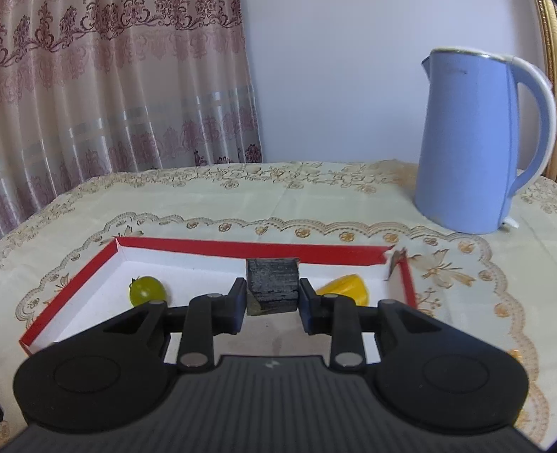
Tell me which of point (393, 371) and point (444, 247) is more distant from the lens.
point (444, 247)
What's the distance from my viewpoint to point (347, 229)? Give it in inches.
12
Which one is less deep in the scene, point (330, 29) or point (90, 124)?
point (90, 124)
